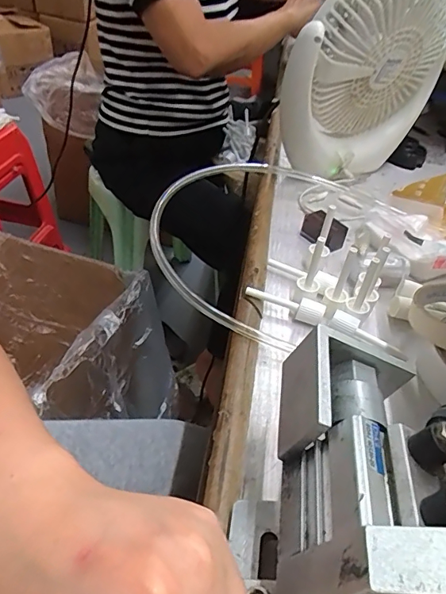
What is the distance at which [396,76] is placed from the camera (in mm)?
508

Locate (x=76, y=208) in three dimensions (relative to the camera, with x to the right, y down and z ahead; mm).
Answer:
(-531, -318, 1682)

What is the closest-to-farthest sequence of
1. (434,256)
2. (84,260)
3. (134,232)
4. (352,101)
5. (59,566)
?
1. (59,566)
2. (434,256)
3. (352,101)
4. (84,260)
5. (134,232)

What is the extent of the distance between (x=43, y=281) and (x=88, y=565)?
79.8 cm

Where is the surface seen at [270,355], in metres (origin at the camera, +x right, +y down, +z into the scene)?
(0.035, 0.044, 0.344)

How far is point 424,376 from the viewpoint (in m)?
0.339

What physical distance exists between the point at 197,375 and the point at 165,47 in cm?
68.1

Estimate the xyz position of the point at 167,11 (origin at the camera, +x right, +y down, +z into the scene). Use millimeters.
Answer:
(-81, -413, 683)

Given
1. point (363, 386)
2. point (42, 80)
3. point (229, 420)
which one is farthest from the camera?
point (42, 80)

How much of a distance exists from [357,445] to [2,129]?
49.32 inches

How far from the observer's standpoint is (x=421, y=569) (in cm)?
13.7

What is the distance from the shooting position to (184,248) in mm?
1533

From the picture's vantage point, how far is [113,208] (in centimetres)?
106.1

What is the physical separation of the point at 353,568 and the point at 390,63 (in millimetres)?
486

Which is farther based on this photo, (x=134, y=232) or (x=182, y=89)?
(x=134, y=232)

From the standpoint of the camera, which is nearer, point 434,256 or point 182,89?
point 434,256

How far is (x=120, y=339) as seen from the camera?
69.1cm

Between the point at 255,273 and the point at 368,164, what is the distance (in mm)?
278

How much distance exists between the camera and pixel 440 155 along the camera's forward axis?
2.158 feet

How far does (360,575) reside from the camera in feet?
0.468

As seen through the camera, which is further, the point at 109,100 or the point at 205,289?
the point at 205,289

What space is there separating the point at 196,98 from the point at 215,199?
18.7cm

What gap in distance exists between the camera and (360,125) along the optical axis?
0.556m
